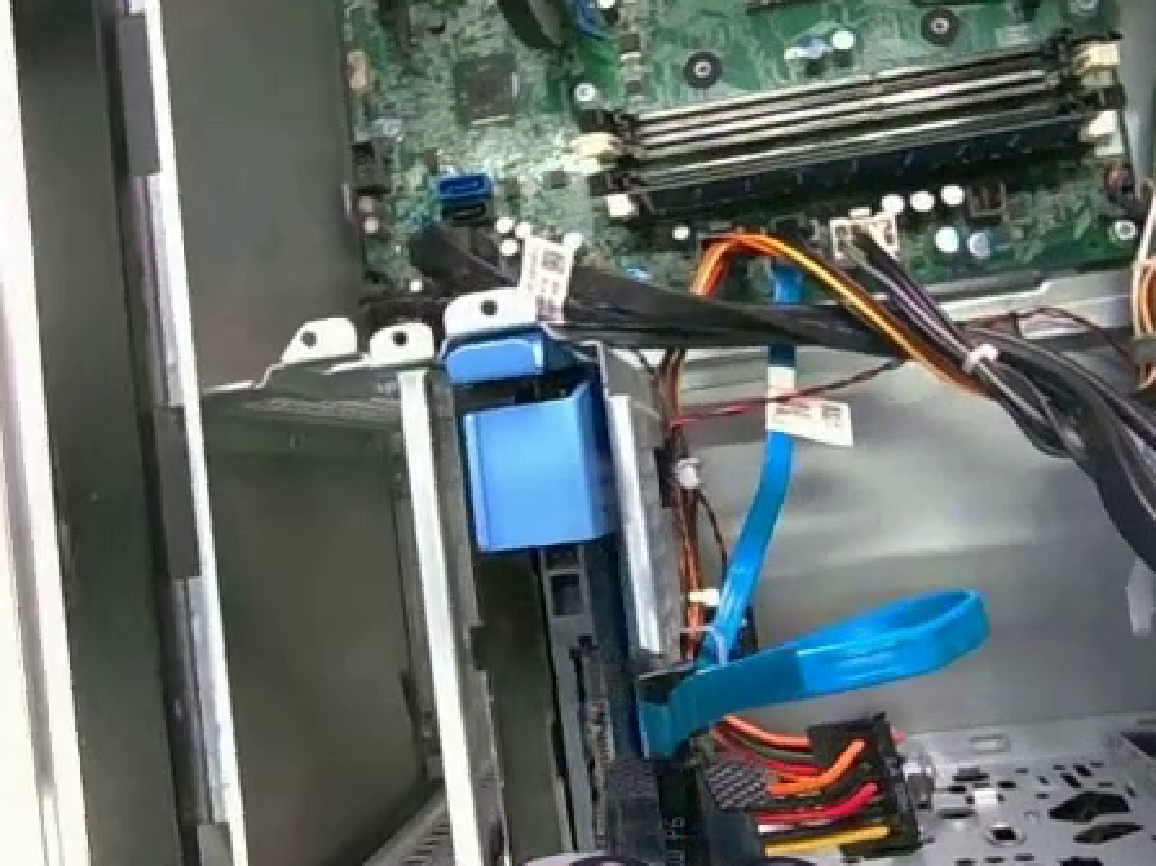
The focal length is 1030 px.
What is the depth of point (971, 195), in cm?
31.1
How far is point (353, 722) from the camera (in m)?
0.28
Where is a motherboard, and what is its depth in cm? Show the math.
Pixel: (655, 14)
Endpoints: (345, 37), (1110, 37)
Apparent span = 1110 - 345 = 765 px
Physical span ≈ 24.8 cm
Depth = focal length * physical span / apparent span = 1030 * 24.8 / 765 = 33.4 cm
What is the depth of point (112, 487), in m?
0.18
